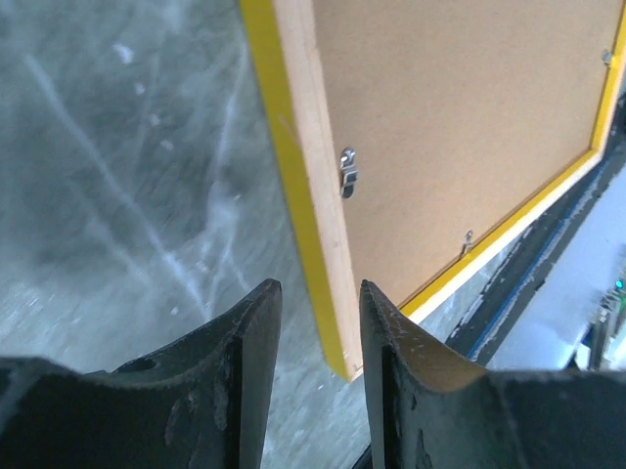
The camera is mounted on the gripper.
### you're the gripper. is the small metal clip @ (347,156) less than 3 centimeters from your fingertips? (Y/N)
N

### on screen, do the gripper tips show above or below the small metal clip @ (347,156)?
below

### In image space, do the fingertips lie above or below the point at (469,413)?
above

